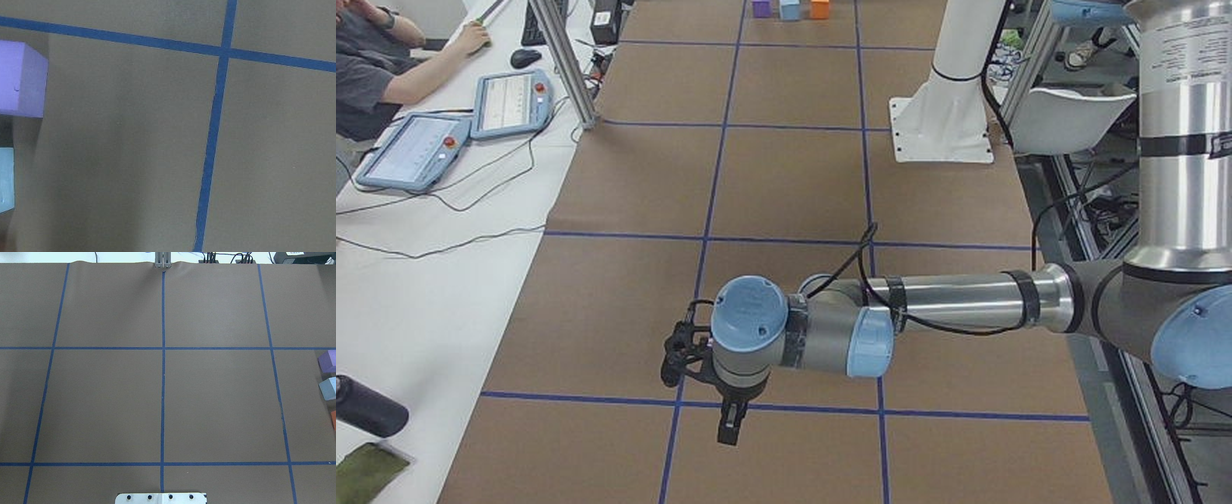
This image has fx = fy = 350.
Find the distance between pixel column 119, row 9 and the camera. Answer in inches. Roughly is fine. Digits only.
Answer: 15
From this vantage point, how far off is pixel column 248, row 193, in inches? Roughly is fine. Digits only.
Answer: 14
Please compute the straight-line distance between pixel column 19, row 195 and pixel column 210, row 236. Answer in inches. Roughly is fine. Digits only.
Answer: 8
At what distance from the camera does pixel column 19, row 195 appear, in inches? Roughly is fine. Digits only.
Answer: 14
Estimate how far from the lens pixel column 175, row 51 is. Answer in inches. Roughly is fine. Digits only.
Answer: 14
